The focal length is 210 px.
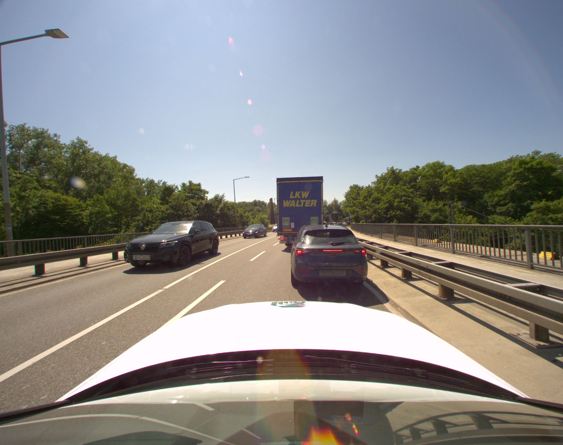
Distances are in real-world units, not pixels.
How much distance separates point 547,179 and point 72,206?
95842 millimetres

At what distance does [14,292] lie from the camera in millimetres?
5018

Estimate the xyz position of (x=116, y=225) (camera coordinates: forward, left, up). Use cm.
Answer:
(3586, 2878, -72)

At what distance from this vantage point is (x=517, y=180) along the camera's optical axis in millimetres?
45637

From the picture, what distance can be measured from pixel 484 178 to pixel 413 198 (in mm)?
23102

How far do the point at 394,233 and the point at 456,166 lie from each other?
2433 inches

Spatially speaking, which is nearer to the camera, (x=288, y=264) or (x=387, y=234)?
(x=288, y=264)

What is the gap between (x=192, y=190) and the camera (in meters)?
33.2

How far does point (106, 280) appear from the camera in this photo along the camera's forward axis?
19.8 ft

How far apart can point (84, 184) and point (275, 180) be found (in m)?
61.6

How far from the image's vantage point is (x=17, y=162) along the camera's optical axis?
1649 inches

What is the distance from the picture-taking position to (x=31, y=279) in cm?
581

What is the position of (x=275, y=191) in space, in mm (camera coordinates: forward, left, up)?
(11870, 534, 1645)

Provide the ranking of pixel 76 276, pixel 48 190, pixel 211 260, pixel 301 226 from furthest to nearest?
pixel 48 190, pixel 211 260, pixel 76 276, pixel 301 226

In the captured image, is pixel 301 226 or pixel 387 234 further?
pixel 387 234

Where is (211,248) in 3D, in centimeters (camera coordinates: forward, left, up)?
(1039, 366, -130)

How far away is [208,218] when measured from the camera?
3206 centimetres

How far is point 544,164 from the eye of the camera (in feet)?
153

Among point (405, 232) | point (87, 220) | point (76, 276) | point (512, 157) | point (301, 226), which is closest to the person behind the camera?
point (301, 226)

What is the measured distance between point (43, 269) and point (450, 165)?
238 ft

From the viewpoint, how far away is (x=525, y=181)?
146 feet

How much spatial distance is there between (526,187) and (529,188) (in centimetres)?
50

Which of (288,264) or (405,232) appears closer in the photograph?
(288,264)
